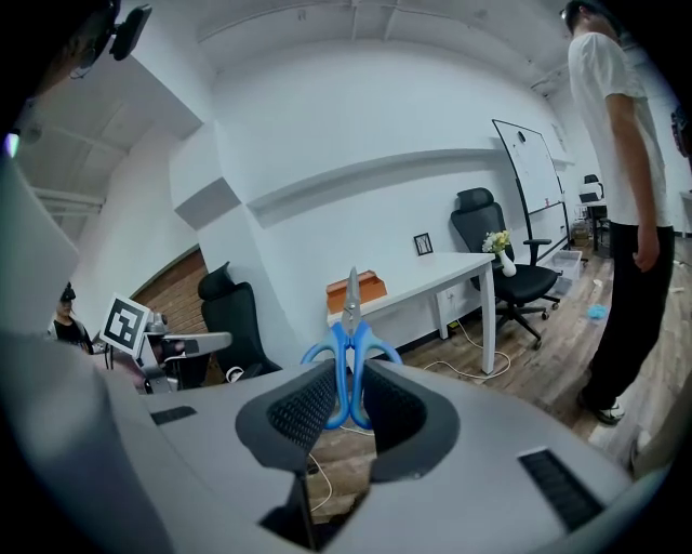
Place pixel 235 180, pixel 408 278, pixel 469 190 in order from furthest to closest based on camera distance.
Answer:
1. pixel 469 190
2. pixel 235 180
3. pixel 408 278

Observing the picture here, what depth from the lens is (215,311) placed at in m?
0.879

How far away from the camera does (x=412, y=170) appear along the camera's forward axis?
1178 mm

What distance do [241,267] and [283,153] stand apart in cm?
83.4

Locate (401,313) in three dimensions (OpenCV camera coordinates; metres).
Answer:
(0.466, 0.300, 1.326)

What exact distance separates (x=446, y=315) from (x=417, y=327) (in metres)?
0.305

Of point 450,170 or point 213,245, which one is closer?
point 213,245

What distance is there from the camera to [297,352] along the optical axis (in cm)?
108.0

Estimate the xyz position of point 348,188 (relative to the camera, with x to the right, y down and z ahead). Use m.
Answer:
(0.015, -0.679, 1.153)

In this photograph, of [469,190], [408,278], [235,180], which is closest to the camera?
[408,278]

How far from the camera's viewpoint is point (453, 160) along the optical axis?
1.196 metres

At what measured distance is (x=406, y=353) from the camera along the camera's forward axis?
4.463 feet

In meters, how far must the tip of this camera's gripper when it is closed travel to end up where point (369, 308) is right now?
0.514

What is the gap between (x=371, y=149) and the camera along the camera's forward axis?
3.210 feet

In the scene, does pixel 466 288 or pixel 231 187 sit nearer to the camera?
pixel 231 187

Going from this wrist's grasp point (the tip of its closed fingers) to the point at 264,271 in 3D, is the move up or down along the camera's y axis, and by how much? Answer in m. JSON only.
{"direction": "up", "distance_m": 0.097}

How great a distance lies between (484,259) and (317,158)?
1.163m

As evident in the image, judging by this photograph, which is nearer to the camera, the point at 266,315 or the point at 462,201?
the point at 266,315

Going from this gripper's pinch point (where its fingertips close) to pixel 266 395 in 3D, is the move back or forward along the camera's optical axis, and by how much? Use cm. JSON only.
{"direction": "back", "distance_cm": 4.9}

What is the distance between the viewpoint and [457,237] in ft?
4.265

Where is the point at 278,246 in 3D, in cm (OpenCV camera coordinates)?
(-51.2, -23.8, 116.1)

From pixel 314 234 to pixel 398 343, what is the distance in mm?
1166

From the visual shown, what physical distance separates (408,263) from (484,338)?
715 mm

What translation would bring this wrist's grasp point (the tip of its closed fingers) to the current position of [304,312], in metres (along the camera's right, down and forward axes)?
(-0.327, 0.218, 1.144)

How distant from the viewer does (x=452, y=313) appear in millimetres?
1380

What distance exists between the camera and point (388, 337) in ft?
4.406

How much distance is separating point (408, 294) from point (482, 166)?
1.844 metres
